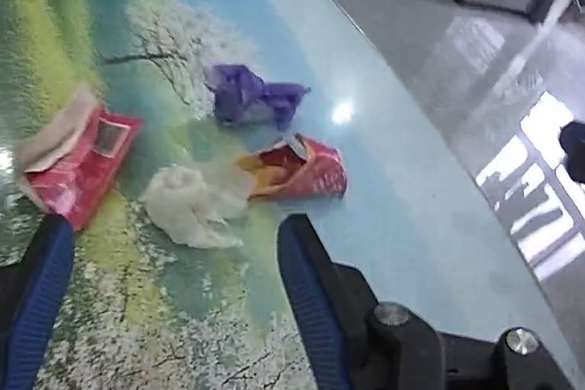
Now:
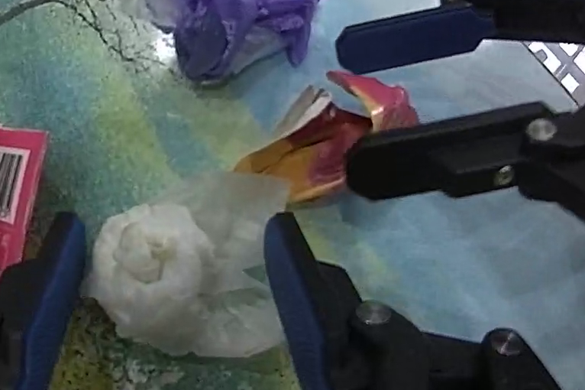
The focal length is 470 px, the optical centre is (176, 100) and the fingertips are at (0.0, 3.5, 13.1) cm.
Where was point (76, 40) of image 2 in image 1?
[159, 84]
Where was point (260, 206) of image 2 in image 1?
[238, 187]
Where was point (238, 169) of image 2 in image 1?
[230, 166]
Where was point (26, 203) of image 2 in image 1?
[122, 150]
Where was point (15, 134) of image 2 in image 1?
[123, 118]
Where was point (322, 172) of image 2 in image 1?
[276, 181]
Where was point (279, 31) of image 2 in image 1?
[274, 107]
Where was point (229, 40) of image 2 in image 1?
[242, 102]
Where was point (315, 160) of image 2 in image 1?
[275, 174]
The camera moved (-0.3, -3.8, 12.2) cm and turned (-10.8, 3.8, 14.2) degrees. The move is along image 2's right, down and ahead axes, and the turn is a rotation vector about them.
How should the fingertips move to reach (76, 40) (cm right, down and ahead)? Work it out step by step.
In image 1: (159, 84)
Lens distortion: small
Without the rotation = (159, 84) rotated by (10.8, -3.8, -14.2) degrees = (112, 3)
Parallax in y = 3 - 40 = -37 px
Pixels from centre = 3 - 100 = -97 px
Depth = (focal length * move down - pixels from centre * move ahead) / parallax = (470 * (-3.8) - (-97) * 12.2) / (-37) = (-1786 - (-1183.4)) / (-37) = -602.6 / (-37) = 16.3 cm
Right of the camera = (x - centre x) * depth / focal length = (76 - 176) * 16.3 / 470 = -3.5 cm
Down from the camera = (y - centre y) * depth / focal length = (40 - 100) * 16.3 / 470 = -2.1 cm
Offset = (right, down, depth) - fingertips = (-3.5, -2.1, 16.3) - (0.0, 3.5, 13.1) = (-3.5, -5.6, 3.2) cm
Between the fingers? no
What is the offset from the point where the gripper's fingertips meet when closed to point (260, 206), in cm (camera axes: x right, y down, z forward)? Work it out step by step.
In image 1: (238, 187)
Lens distortion: small
Without the rotation = (238, 187) rotated by (10.8, -3.8, -14.2) degrees = (214, 84)
Parallax in y = 84 - 206 = -122 px
Pixels from centre = 84 - 100 = -16 px
Depth = (focal length * move down - pixels from centre * move ahead) / parallax = (470 * (-3.8) - (-16) * 12.2) / (-122) = (-1786 - (-195.2)) / (-122) = -1590.8 / (-122) = 13.0 cm
Right of the camera = (x - centre x) * depth / focal length = (260 - 176) * 13.0 / 470 = 2.3 cm
Down from the camera = (y - centre y) * depth / focal length = (206 - 100) * 13.0 / 470 = 2.9 cm
Offset = (right, down, depth) - fingertips = (2.3, 2.9, 13.0) - (0.0, 3.5, 13.1) = (2.3, -0.6, -0.1) cm
Between the fingers? maybe
